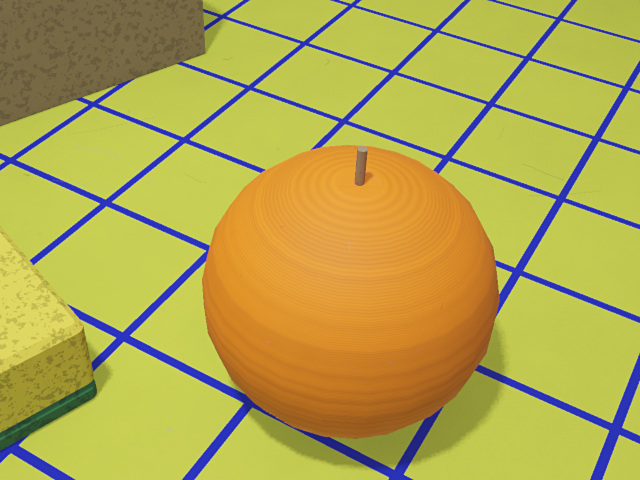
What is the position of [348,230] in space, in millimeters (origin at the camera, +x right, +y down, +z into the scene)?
(7, -2, 199)

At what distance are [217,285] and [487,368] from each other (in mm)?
96

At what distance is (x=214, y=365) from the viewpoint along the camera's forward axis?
0.850 feet

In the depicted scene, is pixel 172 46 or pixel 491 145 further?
pixel 172 46

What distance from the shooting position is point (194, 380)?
0.835 feet

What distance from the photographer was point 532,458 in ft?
0.784

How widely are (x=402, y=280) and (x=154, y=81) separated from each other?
21.8cm

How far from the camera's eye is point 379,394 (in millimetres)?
202

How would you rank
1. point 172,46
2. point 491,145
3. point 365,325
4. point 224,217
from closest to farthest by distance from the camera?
point 365,325
point 224,217
point 491,145
point 172,46

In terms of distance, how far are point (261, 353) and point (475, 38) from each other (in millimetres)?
264

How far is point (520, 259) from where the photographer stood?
0.300m

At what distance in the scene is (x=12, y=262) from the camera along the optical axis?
24.4 cm

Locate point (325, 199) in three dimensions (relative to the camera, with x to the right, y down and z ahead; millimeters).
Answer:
(1, -10, 205)

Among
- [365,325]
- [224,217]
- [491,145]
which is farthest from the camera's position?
[491,145]

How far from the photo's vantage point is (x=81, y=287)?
0.281 m

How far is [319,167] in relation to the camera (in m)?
0.215

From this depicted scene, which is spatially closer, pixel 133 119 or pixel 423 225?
pixel 423 225

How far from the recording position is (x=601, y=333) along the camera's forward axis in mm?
275

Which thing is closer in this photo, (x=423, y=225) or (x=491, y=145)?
(x=423, y=225)

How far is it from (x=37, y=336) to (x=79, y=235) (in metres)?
0.081

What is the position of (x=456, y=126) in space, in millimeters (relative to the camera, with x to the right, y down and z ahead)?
(57, -48, 360)

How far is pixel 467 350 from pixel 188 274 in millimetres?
113

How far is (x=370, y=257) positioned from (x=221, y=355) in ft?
0.164
